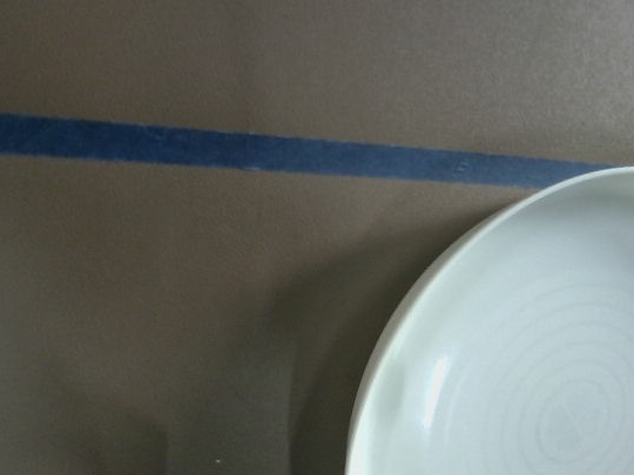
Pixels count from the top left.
Prompt: Give me the range from the camera to the surface at [489, 129]. Answer in inches.
Response: ~7.4 inches.

Prompt: Need depth of the surface at [373, 340] from the camera. Answer in inches.
Response: ~7.4 inches.

Prompt: Give me the range from the camera to the surface at [271, 95]. Answer in inches.
Response: ~6.5 inches.

Prompt: Along the viewing direction, how far away is the surface at [389, 291] in inches?
Response: ~7.3 inches.

Prompt: Find the distance between the surface at [490, 121] and the camera. Answer in inches.
Response: ~7.3 inches.

Prompt: Work out how far the surface at [476, 201] is from the camera's viewpoint. Answer in inches.
Response: ~7.5 inches.

Prompt: Estimate how far from the lens the surface at [180, 405] is. Answer in inches.
Response: ~6.7 inches.

Prompt: Can you estimate how far the surface at [489, 129] is from the surface at [476, 201] in inches?
Response: ~1.0 inches.

